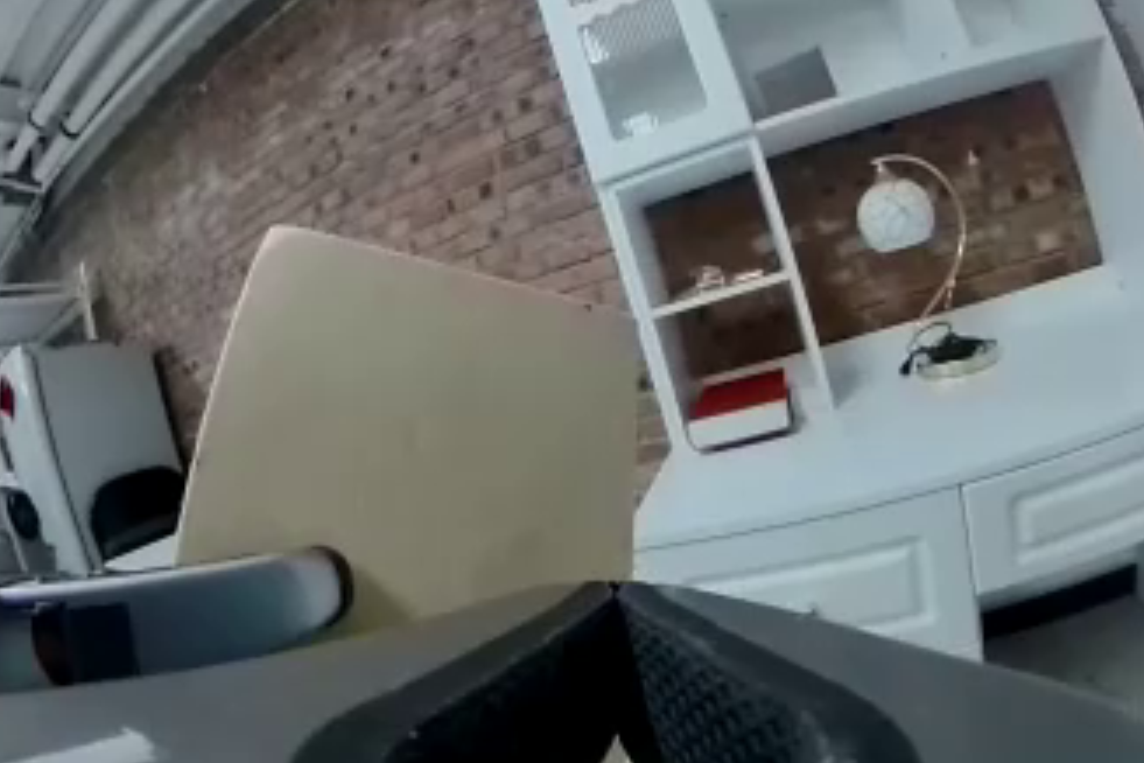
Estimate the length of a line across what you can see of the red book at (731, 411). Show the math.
Actual span ≈ 16.3 cm
Edge pixels: (688, 422), (787, 399)
Apparent span = √((787 − 688)² + (422 − 399)²) = 102 px
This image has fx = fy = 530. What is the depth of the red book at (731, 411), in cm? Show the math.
Depth = focal length × actual span / apparent span = 530 × 16.3 / 102 = 84.7 cm
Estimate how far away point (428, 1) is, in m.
1.362
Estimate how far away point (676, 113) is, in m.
0.896
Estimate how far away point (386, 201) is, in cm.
143.6
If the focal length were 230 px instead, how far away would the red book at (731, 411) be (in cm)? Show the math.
Depth = focal length × actual span / apparent span = 230 × 16.3 / 102 = 36.8 cm
